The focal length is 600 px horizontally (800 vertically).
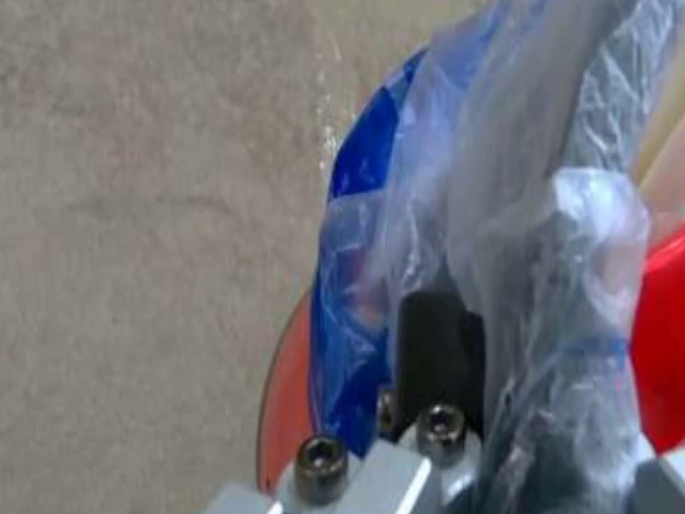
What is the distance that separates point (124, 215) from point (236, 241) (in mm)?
85

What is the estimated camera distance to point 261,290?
1.702 ft

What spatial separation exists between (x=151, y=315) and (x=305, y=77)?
0.23 m

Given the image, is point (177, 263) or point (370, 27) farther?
point (370, 27)

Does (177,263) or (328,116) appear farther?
(328,116)

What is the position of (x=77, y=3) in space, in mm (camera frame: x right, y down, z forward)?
(-216, -157, 542)

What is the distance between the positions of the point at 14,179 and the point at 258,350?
197 mm

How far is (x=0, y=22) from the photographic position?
0.51 meters

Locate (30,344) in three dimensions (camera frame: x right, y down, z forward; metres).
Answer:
(-0.212, 0.045, 0.449)

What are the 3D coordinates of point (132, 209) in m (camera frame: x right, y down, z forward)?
(-0.160, -0.027, 0.501)

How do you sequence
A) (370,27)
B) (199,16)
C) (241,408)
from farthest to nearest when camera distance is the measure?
(370,27) → (199,16) → (241,408)

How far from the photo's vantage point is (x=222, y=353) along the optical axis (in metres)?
0.49

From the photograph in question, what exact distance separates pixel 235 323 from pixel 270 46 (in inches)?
8.40

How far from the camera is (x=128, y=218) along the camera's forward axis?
19.59 inches

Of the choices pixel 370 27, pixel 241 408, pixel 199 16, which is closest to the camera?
pixel 241 408

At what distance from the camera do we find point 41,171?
487 millimetres

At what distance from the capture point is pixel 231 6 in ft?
1.95

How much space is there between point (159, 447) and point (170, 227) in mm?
130

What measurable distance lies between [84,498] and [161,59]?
276 mm

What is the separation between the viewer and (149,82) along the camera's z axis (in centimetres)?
54.1

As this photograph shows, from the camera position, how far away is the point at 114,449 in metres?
0.45

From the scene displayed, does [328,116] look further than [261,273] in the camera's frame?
Yes

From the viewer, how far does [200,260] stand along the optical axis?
0.51m
